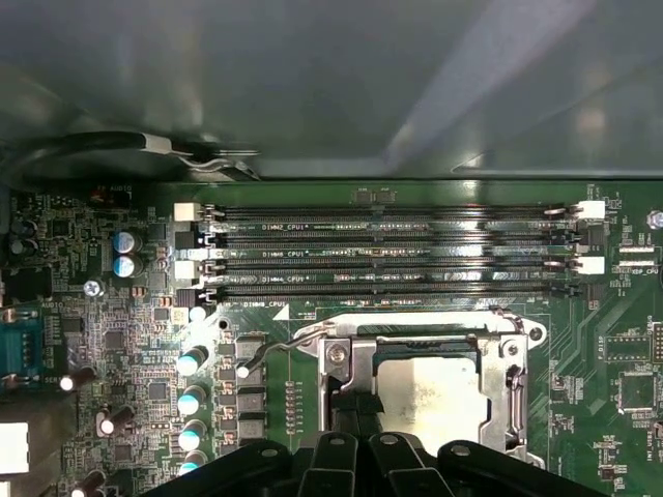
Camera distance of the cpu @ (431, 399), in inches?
6.3 inches.
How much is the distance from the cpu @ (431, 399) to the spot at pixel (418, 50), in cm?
13.3 centimetres.
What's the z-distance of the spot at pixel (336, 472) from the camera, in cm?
9.1 centimetres.
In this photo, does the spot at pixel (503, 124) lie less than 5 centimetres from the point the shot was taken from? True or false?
False.
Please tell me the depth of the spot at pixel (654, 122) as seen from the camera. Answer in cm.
9.6 centimetres.
